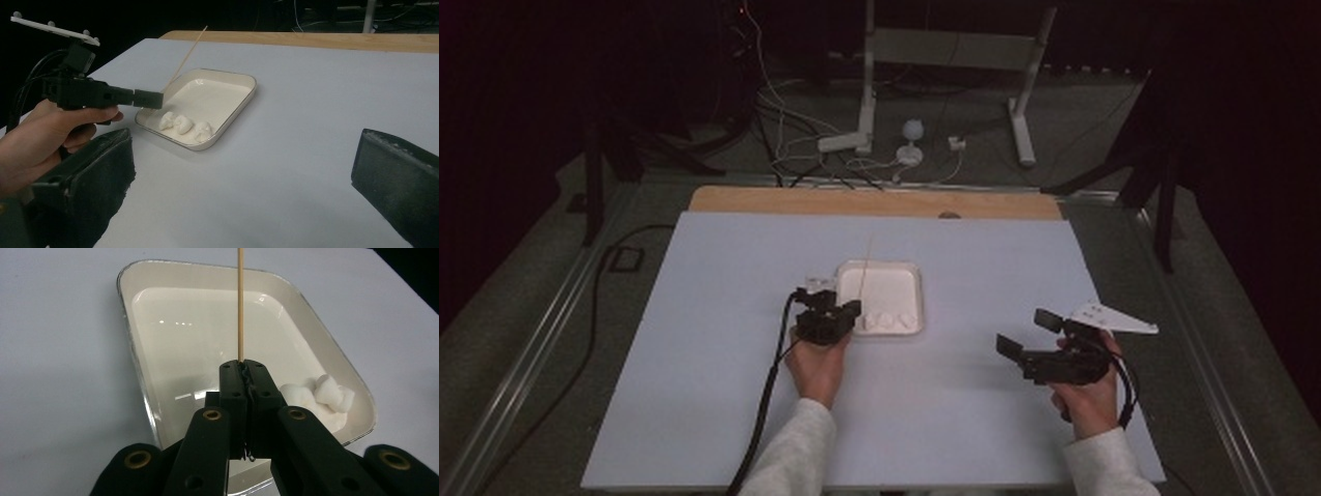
What's the z-distance of the spot at 92,369 from the camera?
1: 872 millimeters
2: 118 millimeters
3: 447 millimeters
4: 229 millimeters
-> 2
What's the z-distance of the spot at 246,279 from the camera?
1: 193 millimeters
2: 385 millimeters
-> 1
What's the z-distance of the spot at 237,402 from the camera?
1: 36 millimeters
2: 151 millimeters
3: 18 millimeters
4: 74 millimeters
-> 4
What's the z-distance of the spot at 293,374 from the camera?
1: 112 millimeters
2: 76 millimeters
3: 167 millimeters
4: 247 millimeters
-> 3
What's the z-distance of the spot at 100,302 from the camera?
1: 74 millimeters
2: 142 millimeters
-> 2
What's the z-distance of the spot at 248,319 from the camera?
1: 55 millimeters
2: 182 millimeters
3: 100 millimeters
-> 2
How much distance separates the camera from the spot at 297,412?
1: 71 millimeters
2: 144 millimeters
-> 1
